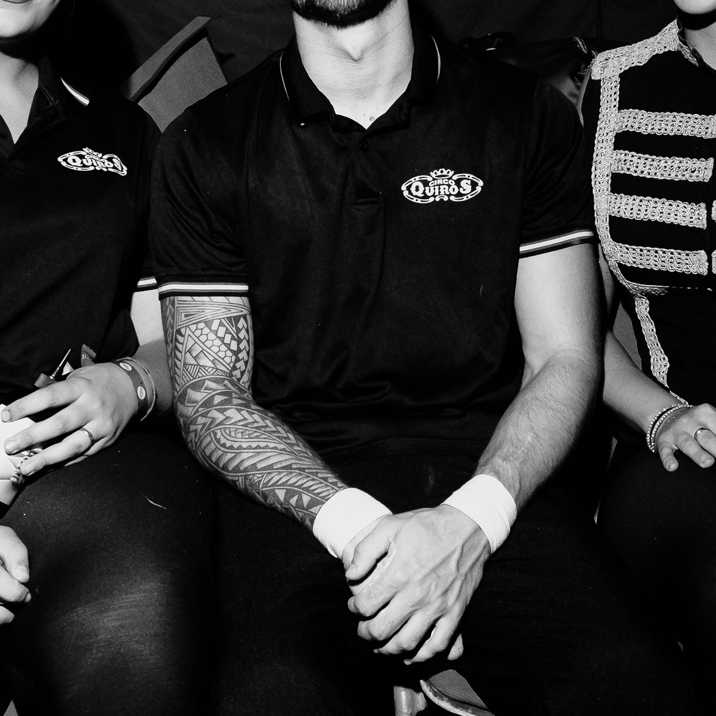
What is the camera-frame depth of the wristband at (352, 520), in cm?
116.5
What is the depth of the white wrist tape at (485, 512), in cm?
116.5
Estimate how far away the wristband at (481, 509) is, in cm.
116.5
